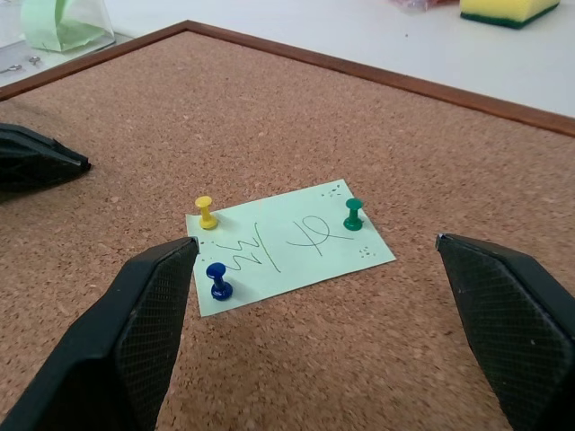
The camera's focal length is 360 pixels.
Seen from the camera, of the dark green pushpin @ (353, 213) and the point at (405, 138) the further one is the point at (405, 138).
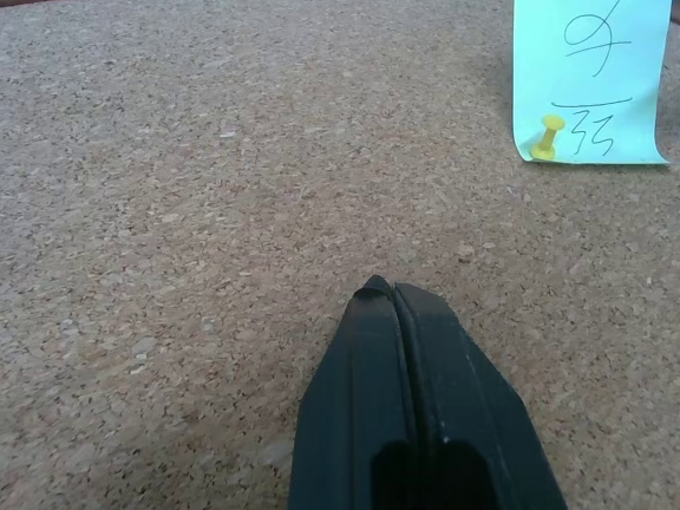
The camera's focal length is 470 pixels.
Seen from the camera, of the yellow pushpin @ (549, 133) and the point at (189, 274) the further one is the yellow pushpin @ (549, 133).
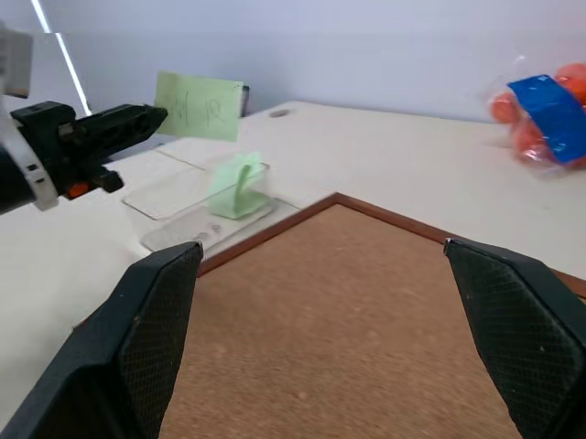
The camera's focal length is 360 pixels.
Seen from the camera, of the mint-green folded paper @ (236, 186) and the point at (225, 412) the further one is the mint-green folded paper @ (236, 186).
